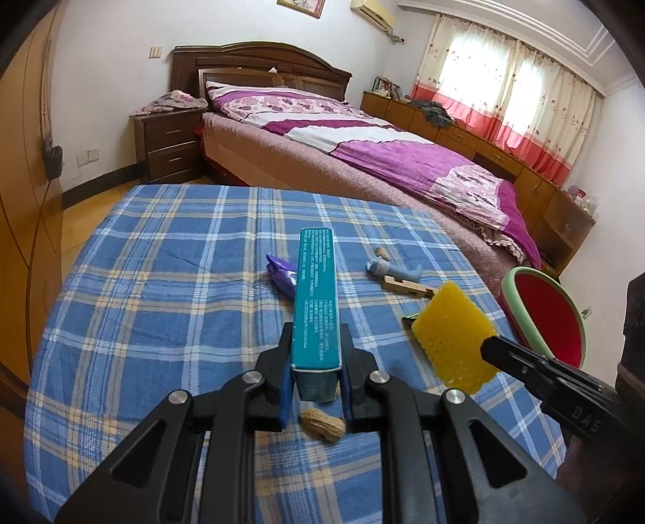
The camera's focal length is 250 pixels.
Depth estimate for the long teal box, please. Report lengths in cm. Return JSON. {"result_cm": 10.0}
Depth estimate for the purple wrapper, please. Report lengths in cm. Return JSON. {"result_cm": 22.9}
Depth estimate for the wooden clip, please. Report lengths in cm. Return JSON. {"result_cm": 27.2}
